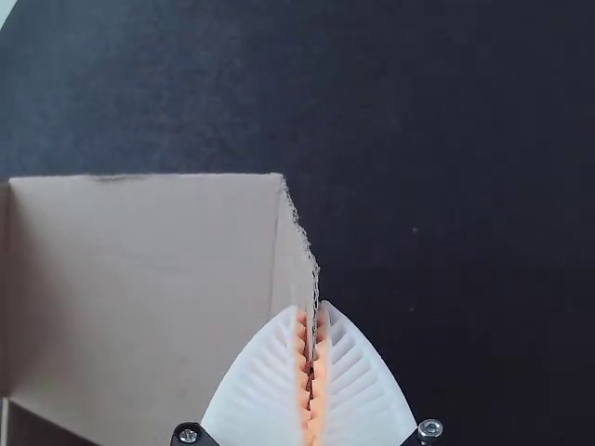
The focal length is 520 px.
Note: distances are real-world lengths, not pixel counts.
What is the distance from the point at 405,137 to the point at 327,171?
54mm

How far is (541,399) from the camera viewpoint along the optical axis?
232 millimetres

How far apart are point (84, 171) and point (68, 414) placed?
234 mm

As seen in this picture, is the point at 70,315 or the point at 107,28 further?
the point at 107,28

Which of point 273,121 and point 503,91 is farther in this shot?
point 273,121

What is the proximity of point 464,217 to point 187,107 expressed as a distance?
8.84 inches

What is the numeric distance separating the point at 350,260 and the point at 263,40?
19.7 centimetres

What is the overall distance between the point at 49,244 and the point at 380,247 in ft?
0.602

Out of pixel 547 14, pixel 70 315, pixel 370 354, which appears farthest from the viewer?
pixel 547 14

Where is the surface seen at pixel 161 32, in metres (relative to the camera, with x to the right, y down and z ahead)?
(-0.133, -0.187, 0.426)

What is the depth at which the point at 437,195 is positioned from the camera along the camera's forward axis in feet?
0.956

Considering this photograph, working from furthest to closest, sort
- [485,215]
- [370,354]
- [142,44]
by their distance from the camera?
[142,44] → [485,215] → [370,354]

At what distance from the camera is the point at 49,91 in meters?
0.457

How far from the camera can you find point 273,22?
0.384m

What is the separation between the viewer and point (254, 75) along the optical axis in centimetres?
36.8

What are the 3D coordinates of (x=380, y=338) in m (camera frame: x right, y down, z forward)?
(0.042, 0.057, 0.273)

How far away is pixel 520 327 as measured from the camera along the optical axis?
9.84 inches

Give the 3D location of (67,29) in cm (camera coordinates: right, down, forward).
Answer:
(-28.0, -24.3, 49.6)

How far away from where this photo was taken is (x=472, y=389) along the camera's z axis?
9.73 inches

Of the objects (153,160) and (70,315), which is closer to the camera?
(70,315)

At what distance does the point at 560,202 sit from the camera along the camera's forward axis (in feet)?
0.869

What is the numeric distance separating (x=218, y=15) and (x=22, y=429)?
14.42 inches

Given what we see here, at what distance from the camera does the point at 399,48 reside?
1.105 feet
